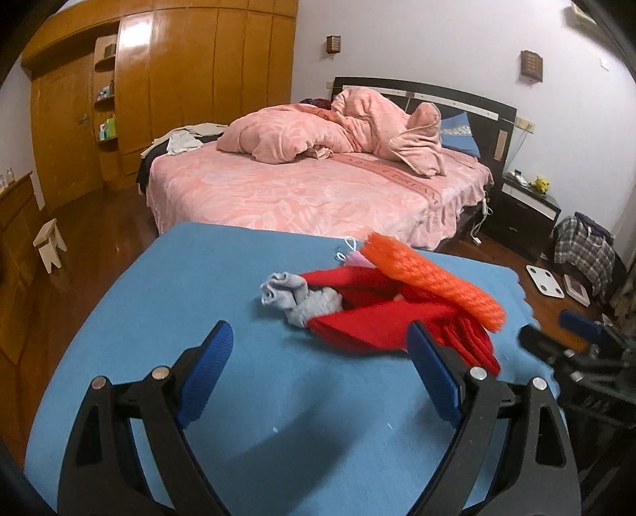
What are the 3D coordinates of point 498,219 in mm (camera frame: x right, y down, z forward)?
(1265, -300, 1381)

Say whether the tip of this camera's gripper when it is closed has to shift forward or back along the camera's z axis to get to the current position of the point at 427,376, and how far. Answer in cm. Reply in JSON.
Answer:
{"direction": "back", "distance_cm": 4.7}

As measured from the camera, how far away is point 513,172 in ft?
4.289

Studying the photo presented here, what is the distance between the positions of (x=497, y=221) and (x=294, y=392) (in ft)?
5.946

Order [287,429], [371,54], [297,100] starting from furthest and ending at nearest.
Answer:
1. [297,100]
2. [371,54]
3. [287,429]

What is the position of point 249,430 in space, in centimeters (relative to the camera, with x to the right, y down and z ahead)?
(-5.2, 12.6, 14.4)

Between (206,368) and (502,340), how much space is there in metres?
0.297

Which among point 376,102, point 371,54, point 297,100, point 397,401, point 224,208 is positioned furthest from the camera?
point 297,100

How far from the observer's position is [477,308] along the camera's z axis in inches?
6.86

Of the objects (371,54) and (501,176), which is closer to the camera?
(501,176)

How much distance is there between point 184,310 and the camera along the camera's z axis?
0.230 meters

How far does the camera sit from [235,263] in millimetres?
301

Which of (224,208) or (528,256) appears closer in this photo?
(224,208)

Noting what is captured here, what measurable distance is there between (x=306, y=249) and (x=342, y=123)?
947mm

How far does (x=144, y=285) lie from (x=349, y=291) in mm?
251

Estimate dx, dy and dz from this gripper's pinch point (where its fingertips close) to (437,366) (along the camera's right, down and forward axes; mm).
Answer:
(43, 4, -54)

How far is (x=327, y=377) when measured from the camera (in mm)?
188

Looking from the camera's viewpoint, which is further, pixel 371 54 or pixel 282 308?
pixel 371 54

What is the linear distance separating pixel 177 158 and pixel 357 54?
7.463 ft

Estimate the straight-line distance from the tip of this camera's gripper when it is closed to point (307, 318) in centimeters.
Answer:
7.4

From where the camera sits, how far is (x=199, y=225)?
37.4cm

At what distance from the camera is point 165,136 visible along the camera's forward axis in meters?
1.127

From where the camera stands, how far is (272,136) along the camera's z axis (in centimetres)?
76.3

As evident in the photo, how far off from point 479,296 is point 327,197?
1.604 feet

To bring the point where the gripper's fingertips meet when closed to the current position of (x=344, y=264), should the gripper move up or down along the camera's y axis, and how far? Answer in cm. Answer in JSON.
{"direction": "up", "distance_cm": 3.2}

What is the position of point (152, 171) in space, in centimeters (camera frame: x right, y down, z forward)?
(-83.4, -44.8, 94.8)

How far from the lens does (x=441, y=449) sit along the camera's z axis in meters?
0.131
